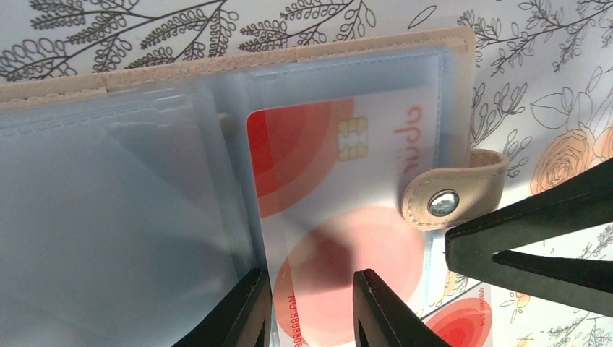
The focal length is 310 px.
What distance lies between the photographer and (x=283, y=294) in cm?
9.6

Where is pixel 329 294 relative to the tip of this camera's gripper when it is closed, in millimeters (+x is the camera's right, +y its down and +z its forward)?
(5, 6, 8)

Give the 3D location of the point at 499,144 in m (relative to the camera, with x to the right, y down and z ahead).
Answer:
(0.074, -0.011, 0.120)

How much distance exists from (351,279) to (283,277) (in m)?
0.03

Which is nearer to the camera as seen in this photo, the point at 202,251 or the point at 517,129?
the point at 202,251

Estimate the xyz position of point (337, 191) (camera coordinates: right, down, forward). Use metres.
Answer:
(0.009, 0.006, 0.090)

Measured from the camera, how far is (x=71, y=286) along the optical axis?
0.07 meters

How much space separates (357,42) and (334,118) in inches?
0.88

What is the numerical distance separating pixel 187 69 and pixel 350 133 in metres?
0.04

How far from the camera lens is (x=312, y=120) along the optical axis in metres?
0.08

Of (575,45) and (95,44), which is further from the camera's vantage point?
(575,45)

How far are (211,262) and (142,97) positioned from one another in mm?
46

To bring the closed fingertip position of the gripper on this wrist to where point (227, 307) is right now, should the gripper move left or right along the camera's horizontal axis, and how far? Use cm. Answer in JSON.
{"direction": "left", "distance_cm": 1.9}

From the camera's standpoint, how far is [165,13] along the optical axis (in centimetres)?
6.8

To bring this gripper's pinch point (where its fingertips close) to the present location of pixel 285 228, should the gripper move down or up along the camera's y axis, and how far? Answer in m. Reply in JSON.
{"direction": "up", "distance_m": 0.019}

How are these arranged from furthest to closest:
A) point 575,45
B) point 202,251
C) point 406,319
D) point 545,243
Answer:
point 545,243 > point 575,45 > point 202,251 > point 406,319

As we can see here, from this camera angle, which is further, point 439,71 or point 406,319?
point 439,71

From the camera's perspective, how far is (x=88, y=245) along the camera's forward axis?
0.07m

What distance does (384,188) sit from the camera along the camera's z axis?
0.10 meters

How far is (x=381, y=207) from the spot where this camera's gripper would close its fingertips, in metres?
0.03

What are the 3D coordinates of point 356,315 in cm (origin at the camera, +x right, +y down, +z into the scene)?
(1.5, 4.4, 9.6)

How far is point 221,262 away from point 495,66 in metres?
0.11

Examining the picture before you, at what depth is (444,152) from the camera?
0.332 feet

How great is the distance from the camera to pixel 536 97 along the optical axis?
11.9 cm

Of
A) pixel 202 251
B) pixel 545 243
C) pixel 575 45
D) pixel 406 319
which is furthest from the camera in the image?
pixel 545 243

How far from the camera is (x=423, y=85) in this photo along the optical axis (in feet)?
0.30
